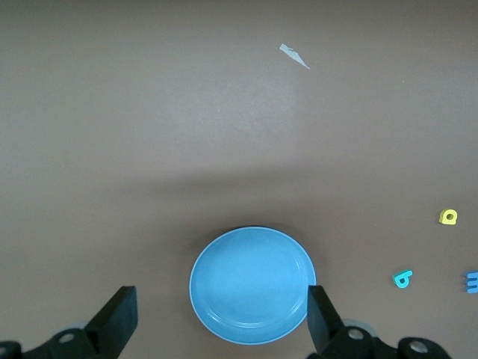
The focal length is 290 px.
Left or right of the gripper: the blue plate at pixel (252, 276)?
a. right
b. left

a.

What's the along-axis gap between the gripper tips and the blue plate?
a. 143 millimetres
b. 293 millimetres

b.

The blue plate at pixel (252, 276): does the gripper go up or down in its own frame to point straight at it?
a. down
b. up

a.

